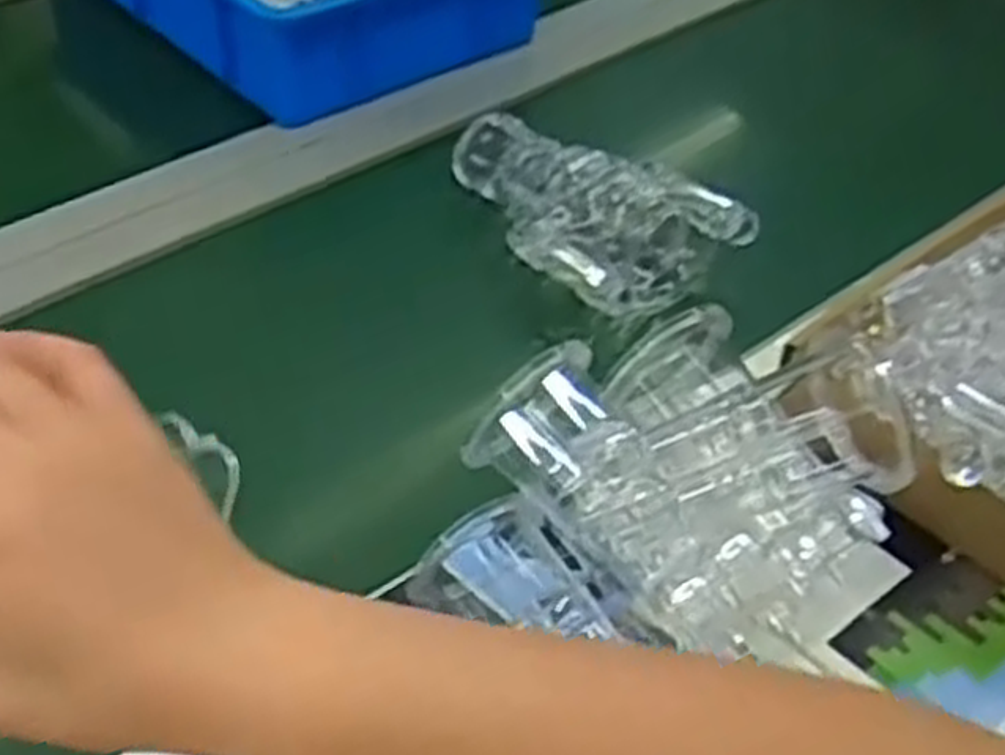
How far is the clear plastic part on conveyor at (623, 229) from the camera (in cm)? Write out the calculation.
Opposite edges: (474, 121), (748, 245)
Real size ≈ 19.3 cm
Size in pixels = √((748 - 474)² + (245 - 121)²) = 301 px
Focal length ≈ 1200 px
Depth = focal length × real size / size in pixels = 1200 × 19.3 / 301 = 76.9 cm
